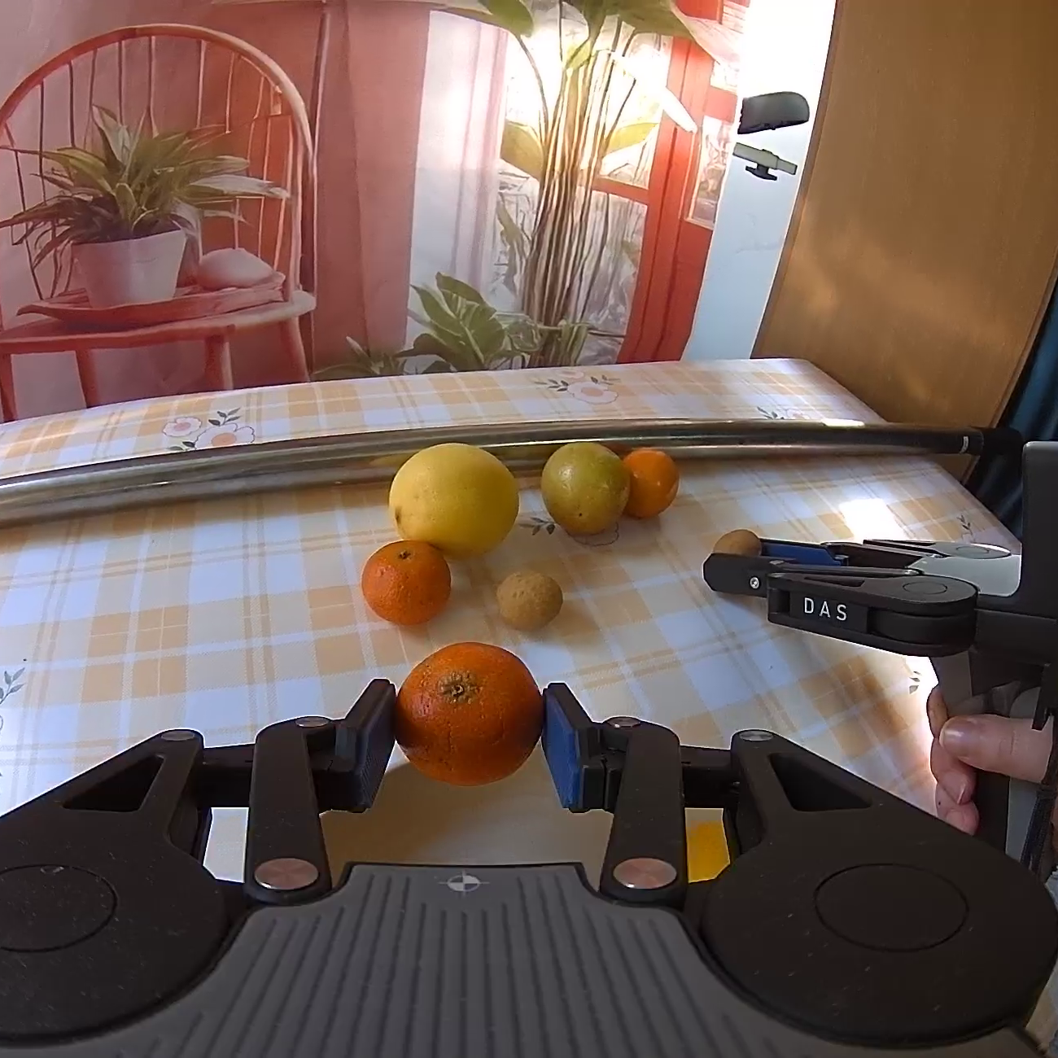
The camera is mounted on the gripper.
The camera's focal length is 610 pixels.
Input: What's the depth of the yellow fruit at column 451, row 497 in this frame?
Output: The camera is 0.265 m from the yellow fruit at column 451, row 497.
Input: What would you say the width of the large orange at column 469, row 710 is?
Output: I'd say 0.032 m.
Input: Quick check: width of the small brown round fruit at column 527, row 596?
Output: Maybe 0.028 m.
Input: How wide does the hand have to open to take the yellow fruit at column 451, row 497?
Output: 0.059 m wide.
